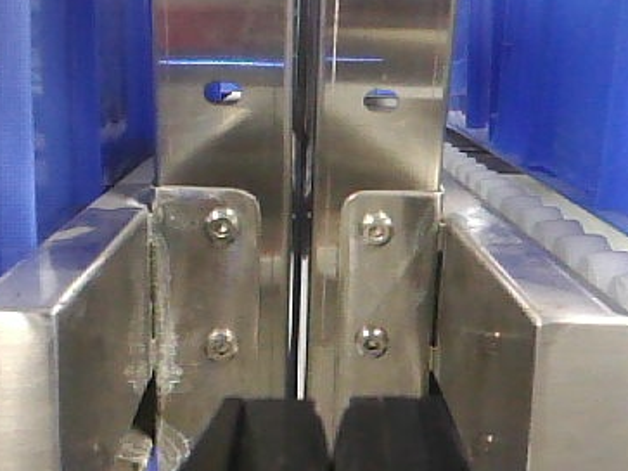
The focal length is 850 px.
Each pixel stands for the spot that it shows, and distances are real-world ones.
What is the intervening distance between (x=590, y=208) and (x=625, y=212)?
4.4 centimetres

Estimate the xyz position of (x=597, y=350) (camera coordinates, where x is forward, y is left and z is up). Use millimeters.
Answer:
(205, -68, -27)

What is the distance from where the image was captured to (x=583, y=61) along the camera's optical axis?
466 millimetres

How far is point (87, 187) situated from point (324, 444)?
25.0cm

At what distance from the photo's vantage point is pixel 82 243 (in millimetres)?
255

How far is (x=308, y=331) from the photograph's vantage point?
1.086 feet

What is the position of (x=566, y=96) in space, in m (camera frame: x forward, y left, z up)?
(0.494, -0.146, 0.081)

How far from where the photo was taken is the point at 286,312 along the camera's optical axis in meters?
0.325

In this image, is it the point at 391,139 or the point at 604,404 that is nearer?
the point at 604,404

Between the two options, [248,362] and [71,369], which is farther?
[248,362]

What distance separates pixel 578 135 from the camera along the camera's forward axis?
46.7 centimetres

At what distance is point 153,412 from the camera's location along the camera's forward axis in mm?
333

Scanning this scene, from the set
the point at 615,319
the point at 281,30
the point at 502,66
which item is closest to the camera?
the point at 615,319

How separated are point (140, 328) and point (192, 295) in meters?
0.029

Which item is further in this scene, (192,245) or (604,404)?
(192,245)

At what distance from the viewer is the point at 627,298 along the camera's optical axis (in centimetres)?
32.9

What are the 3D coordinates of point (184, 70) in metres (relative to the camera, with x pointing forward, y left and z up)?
(0.288, 0.044, 0.056)

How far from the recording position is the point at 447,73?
299 millimetres

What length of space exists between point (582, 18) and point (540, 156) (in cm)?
9.9

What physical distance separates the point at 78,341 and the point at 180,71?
0.112 meters

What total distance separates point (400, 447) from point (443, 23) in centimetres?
22.5

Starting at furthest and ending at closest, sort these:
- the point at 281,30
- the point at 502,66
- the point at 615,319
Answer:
the point at 502,66 → the point at 281,30 → the point at 615,319

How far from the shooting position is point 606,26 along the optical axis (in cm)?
42.7
